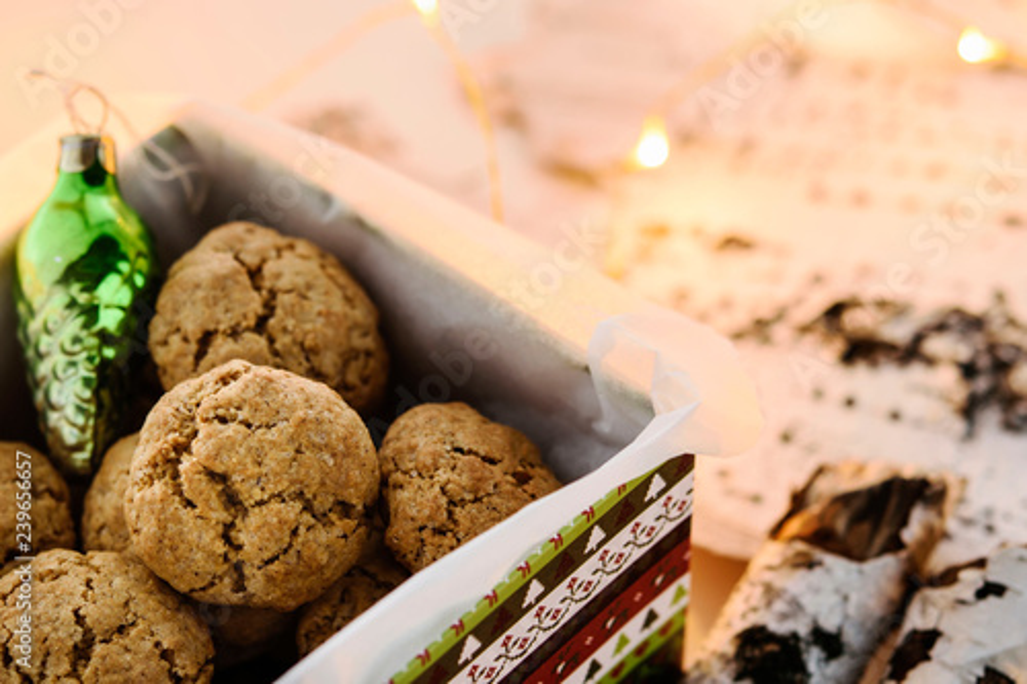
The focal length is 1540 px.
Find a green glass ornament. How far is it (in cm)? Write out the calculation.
Position in the image: (81, 300)
Opposite edges: (77, 473), (89, 136)
Apparent size = sqrt((89 - 77)^2 + (473 - 136)^2) = 337 px
Actual size ≈ 7.4 cm
Distance from the camera = focal length * actual size / apparent size = 1540 * 7.4 / 337 = 33.8 cm
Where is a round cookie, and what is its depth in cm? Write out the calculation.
Position in the image: (251, 487)
Opposite edges: (126, 516), (376, 461)
Apparent size = sqrt((376 - 126)^2 + (516 - 461)^2) = 256 px
Actual size ≈ 4.9 cm
Distance from the camera = focal length * actual size / apparent size = 1540 * 4.9 / 256 = 29.5 cm
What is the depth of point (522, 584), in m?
0.29
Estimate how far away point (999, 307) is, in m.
0.43
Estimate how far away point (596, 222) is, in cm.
49.5
